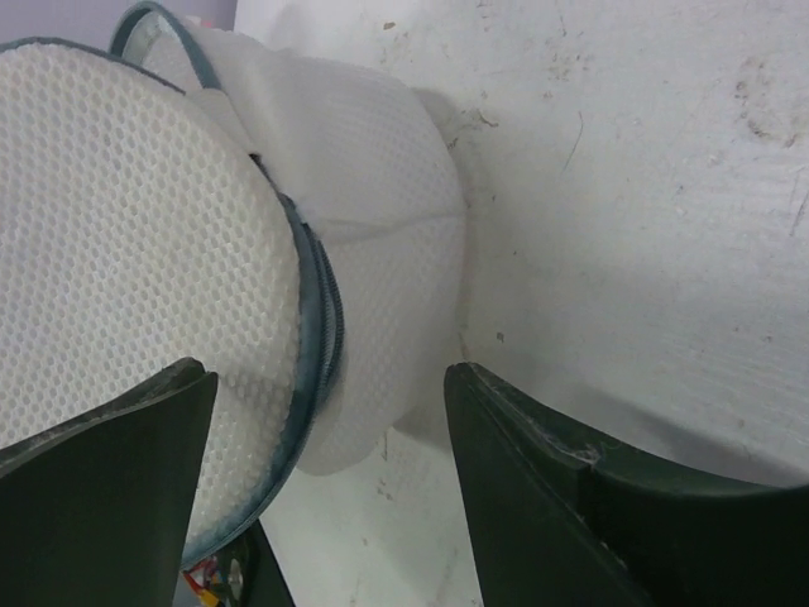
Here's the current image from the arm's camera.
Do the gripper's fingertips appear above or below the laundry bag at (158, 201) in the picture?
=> below
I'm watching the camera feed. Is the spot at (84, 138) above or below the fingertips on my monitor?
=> above
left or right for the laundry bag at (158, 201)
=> left
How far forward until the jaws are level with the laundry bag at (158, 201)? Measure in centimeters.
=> about 3.7 cm
